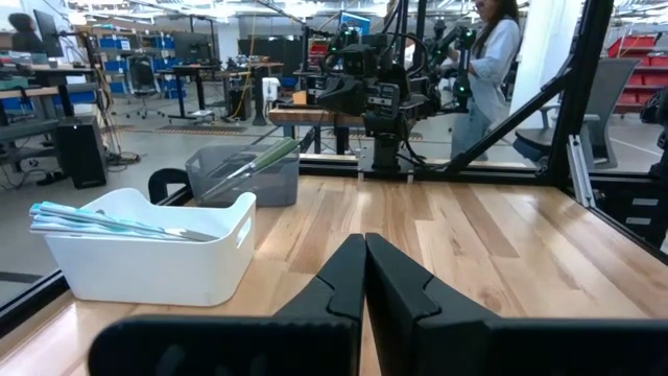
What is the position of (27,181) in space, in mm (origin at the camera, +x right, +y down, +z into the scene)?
(-2947, -104, 3194)

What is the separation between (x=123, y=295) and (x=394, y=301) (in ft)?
1.24

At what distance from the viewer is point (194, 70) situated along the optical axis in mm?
4456

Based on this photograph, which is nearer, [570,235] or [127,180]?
[570,235]

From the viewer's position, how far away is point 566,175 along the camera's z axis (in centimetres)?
68.7

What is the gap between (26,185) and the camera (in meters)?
3.10

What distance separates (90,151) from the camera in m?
3.10

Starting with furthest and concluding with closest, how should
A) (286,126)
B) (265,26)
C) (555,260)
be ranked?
(265,26), (286,126), (555,260)

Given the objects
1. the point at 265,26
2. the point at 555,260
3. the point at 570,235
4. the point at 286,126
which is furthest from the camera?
the point at 265,26

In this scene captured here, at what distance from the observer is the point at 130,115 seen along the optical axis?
4782 millimetres

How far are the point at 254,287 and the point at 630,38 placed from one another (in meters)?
5.23

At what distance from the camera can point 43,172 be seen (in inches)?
129.56

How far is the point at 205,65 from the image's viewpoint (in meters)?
4.45

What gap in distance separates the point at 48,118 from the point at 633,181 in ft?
14.70

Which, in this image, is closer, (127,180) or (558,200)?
(558,200)

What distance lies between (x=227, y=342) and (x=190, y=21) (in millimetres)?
5080

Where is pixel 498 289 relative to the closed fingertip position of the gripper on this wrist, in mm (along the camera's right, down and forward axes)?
(176, 93, 277)

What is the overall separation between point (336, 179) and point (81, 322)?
1.676ft

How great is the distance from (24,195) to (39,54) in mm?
1507

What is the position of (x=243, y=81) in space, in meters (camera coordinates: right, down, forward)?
(-1.261, -1.497, 4.589)

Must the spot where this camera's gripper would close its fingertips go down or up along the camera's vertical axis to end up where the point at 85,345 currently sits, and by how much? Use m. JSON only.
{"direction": "down", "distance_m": 0.121}

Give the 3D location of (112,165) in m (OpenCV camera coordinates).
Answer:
(-2.291, -0.271, 3.427)

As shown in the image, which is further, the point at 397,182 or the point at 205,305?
the point at 397,182

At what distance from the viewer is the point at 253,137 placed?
4550mm

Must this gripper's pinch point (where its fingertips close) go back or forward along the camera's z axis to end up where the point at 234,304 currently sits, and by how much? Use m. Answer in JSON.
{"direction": "forward", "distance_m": 0.252}

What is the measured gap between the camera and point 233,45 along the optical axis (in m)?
4.38

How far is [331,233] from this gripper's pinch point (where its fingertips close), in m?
0.41
